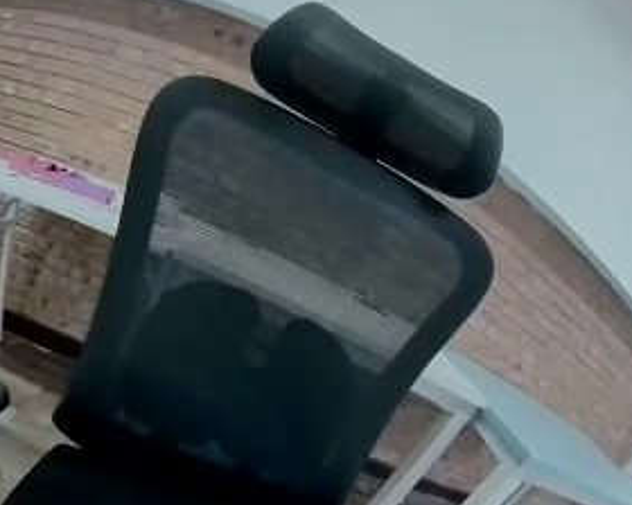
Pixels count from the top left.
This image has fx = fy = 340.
In this picture, how far from the camera is pixel column 199, row 370? Use a full sentence.
Measured from the camera, pixel column 199, row 370 is 0.400 metres away.
Which of these two is further from the camera: the office chair at column 260, row 355, pixel column 493, row 456? Use a full sentence.
Comparing the office chair at column 260, row 355 with pixel column 493, row 456, the object at greater depth is pixel column 493, row 456.
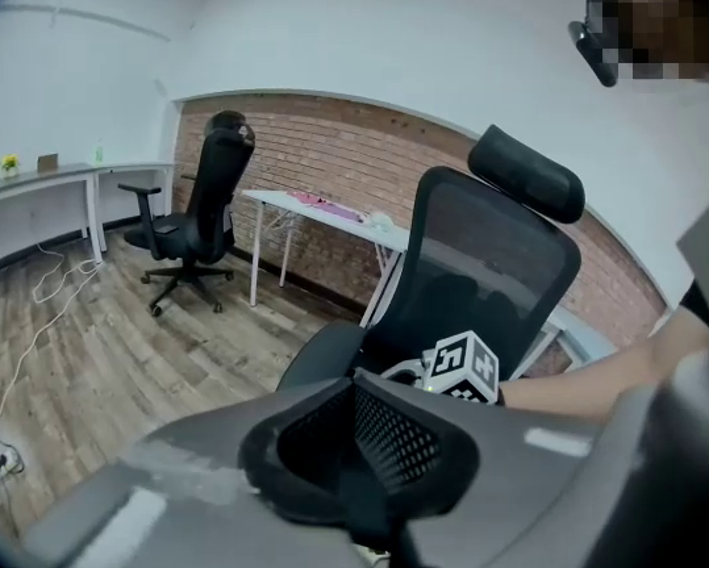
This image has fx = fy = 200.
In this picture, how far from the camera is the black office chair at column 492, row 264? Use a full sentence.
Measured from the camera, the black office chair at column 492, row 264 is 0.435 metres away.
Which of these two is further from the camera: pixel column 449, row 371, pixel column 267, row 113? Use a full sentence.
Comparing pixel column 449, row 371 with pixel column 267, row 113, the object at greater depth is pixel column 267, row 113.
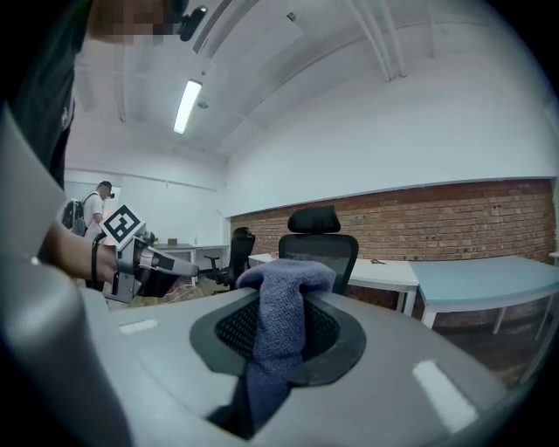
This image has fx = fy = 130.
In this picture, how far from the camera is pixel column 362, row 145? Use a full sentence.
Measured from the camera, pixel column 362, row 145 is 1.090 metres away.
Which of these two is further from the camera: the chair at column 317, row 249, pixel column 273, row 140? Use a full sentence.
Comparing the chair at column 317, row 249 with pixel column 273, row 140, the object at greater depth is pixel column 273, row 140.
